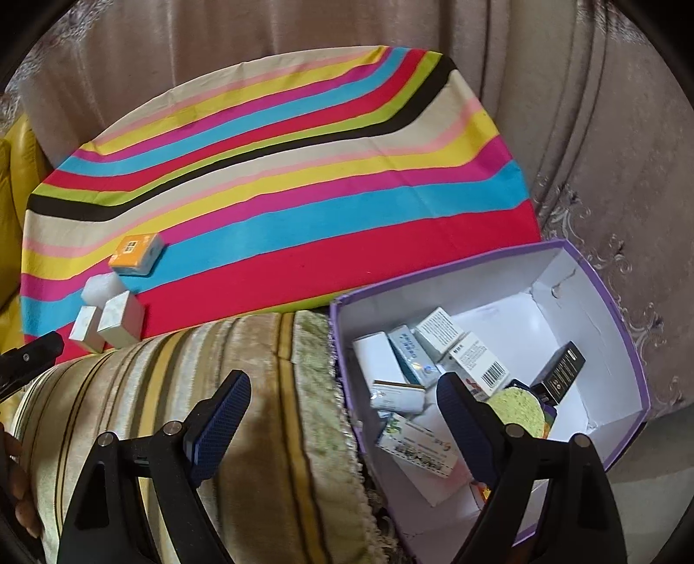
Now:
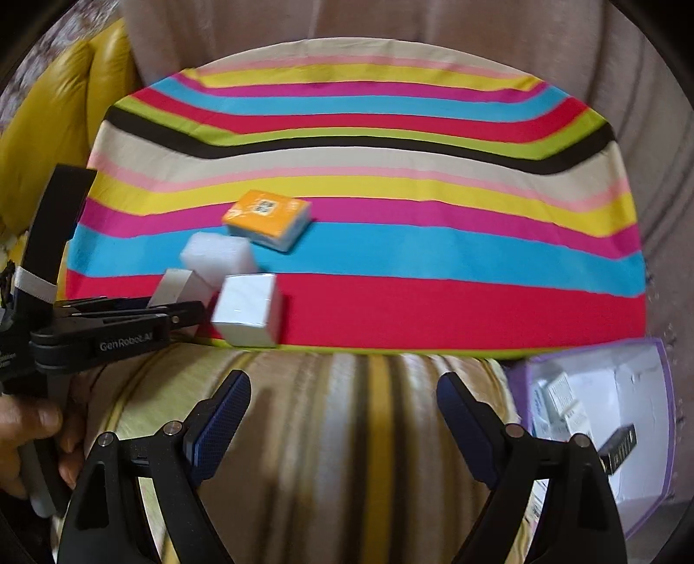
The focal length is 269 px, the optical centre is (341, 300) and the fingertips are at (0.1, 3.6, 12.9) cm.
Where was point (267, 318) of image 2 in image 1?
[123, 321]
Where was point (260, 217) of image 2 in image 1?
[127, 255]
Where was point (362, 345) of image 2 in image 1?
[188, 325]
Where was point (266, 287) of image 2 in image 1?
[124, 301]
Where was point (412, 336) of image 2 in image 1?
[223, 308]
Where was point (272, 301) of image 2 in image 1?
[126, 310]
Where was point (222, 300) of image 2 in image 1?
[101, 319]
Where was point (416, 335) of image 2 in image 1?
[226, 307]
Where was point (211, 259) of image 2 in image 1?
[95, 292]
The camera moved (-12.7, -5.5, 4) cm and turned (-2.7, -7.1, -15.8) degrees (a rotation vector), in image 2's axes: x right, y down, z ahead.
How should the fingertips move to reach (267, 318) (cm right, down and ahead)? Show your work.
Match in image 1: (123, 321)
Lens distortion: too large to triangulate
Depth by eye: about 17.3 cm
Right of the camera = (x - centre x) * depth / focal length = (267 - 341) * 17.3 / 269 = -4.8 cm
Down from the camera = (y - centre y) * depth / focal length = (318 - 300) * 17.3 / 269 = 1.2 cm
Offset = (right, down, depth) - fingertips = (-4.8, 1.2, 17.3) - (0.1, 3.6, 12.9) = (-4.9, -2.4, 4.4) cm
Would the fingertips close on that exact spot? no
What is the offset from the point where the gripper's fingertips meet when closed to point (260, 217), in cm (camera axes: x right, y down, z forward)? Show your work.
Match in image 1: (127, 255)
Lens distortion: too large to triangulate
Depth by eye: about 22.9 cm
Right of the camera: about -7.5 cm
Down from the camera: about -7.5 cm
Offset = (right, down, depth) - fingertips = (-7.5, -7.5, 22.9) - (0.1, 3.6, 12.9) = (-7.6, -11.1, 10.0) cm
Would the fingertips close on that exact spot? no
